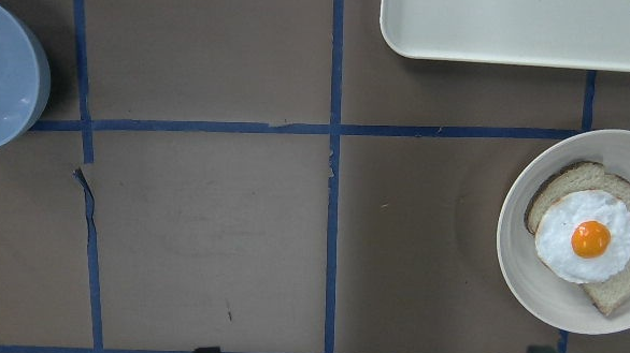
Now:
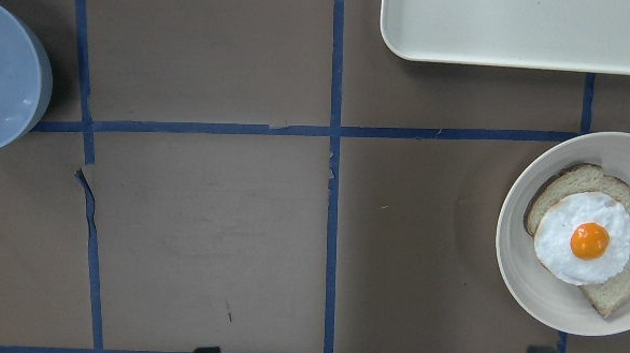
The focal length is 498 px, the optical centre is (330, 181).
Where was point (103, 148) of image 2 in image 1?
[102, 147]
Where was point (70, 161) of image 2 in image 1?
[69, 160]
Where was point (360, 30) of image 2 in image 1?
[360, 28]
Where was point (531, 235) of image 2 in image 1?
[532, 233]
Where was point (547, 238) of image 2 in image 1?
[548, 236]
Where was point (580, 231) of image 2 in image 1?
[581, 229]
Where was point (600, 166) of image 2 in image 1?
[601, 164]
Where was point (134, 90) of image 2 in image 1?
[133, 89]
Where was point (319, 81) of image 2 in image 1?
[319, 79]
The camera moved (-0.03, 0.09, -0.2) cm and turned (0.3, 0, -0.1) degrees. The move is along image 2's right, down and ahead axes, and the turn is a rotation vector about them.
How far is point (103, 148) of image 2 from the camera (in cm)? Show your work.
In image 1: (102, 147)
Lens distortion: small
Corrected for the turn = (102, 147) rotated by (-0.3, 0, 0.1) degrees = (102, 149)
Parallax in x = 102 - 103 = -1 px, too small to triangulate
Depth by eye ≈ 48.6 cm
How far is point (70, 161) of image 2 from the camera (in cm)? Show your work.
In image 1: (69, 160)
Lens distortion: small
Corrected for the turn = (69, 160) rotated by (-0.3, 0, 0.1) degrees = (69, 162)
Parallax in x = 69 - 70 = -1 px, too small to triangulate
Depth by eye ≈ 48.8 cm
